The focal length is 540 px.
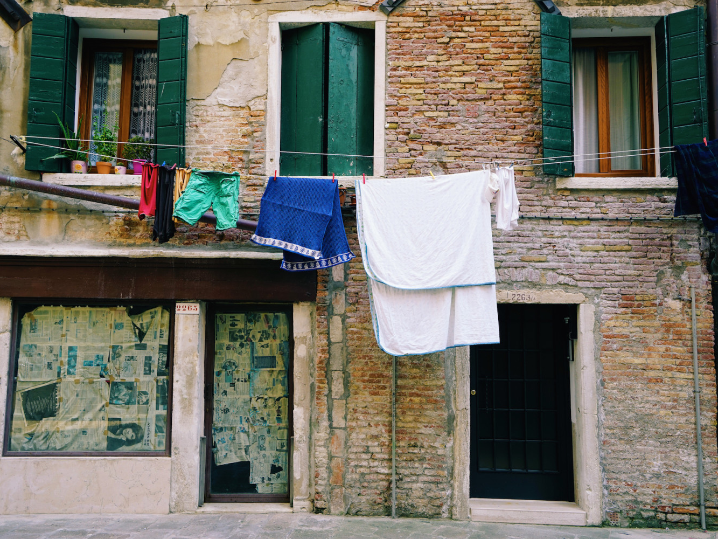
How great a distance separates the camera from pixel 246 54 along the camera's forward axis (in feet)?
19.4

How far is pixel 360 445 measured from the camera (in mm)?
5576

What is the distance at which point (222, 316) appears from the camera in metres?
5.97

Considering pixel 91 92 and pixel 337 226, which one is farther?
pixel 91 92

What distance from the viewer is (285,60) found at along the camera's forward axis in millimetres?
6119

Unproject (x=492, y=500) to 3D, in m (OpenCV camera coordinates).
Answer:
(1.42, 2.46, 5.82)

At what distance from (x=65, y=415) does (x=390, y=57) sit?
204 inches

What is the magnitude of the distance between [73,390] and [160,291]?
4.84 feet

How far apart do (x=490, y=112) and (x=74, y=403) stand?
5448 mm

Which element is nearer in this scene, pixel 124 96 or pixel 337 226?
pixel 337 226

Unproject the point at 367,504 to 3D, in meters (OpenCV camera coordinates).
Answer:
(0.08, 2.39, 5.52)

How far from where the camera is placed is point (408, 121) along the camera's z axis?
5838mm

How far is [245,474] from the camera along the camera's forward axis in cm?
584

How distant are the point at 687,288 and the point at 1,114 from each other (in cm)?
743

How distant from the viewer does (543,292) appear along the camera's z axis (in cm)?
564

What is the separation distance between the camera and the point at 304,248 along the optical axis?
4.98 m

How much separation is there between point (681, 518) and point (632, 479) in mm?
556

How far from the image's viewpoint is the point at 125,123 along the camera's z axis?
6.13m

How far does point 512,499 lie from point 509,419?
2.77 feet

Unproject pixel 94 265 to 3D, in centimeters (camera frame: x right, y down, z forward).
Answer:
(-276, -4, 561)
